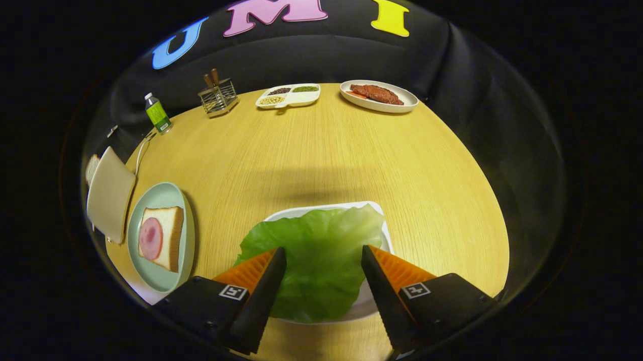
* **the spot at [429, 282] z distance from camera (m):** 0.062
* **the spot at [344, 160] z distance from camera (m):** 0.237
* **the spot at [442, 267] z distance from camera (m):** 0.126
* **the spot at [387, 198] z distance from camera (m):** 0.193
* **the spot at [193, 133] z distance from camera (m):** 0.340
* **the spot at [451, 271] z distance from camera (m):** 0.120
